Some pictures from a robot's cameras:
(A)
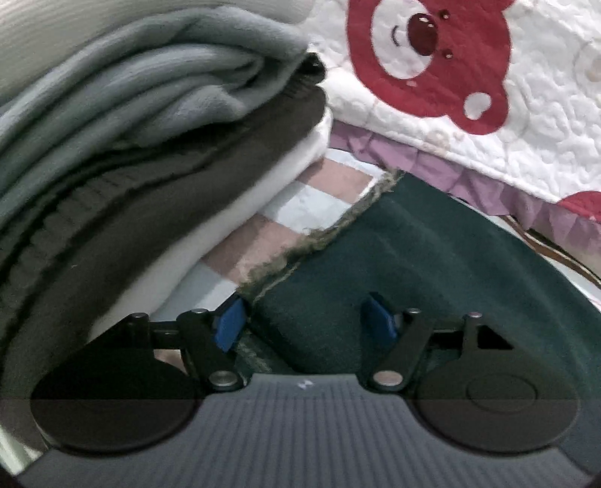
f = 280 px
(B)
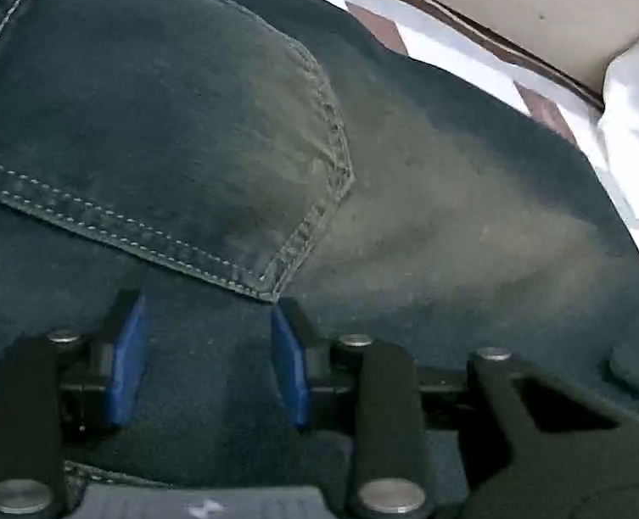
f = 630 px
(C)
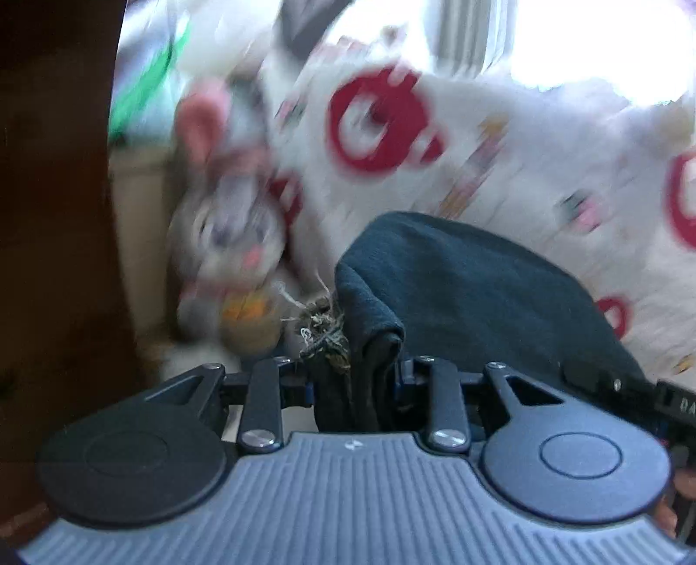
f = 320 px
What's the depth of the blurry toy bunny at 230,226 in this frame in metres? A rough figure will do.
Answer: 0.41 m
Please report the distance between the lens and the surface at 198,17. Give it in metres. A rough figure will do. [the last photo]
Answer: 0.53 m
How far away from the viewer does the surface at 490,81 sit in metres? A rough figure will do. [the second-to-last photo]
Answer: 0.46 m
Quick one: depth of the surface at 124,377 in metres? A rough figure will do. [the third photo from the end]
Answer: 0.05 m
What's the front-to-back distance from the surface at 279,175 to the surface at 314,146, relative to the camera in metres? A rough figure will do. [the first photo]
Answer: 0.04 m
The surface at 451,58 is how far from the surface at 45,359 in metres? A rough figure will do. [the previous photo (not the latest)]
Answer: 0.41 m
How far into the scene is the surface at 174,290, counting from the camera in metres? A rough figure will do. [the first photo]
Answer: 0.17 m
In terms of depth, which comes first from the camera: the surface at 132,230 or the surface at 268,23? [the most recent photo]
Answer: The surface at 132,230
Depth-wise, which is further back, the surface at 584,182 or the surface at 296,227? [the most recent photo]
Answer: The surface at 296,227
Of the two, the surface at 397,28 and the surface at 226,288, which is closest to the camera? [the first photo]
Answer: The surface at 226,288
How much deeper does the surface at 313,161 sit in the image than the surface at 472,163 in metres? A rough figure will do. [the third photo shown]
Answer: 0.09 m
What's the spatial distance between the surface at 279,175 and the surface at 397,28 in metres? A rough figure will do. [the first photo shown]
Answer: 0.23 m
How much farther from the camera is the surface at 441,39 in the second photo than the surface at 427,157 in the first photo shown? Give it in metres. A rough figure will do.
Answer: 0.14 m
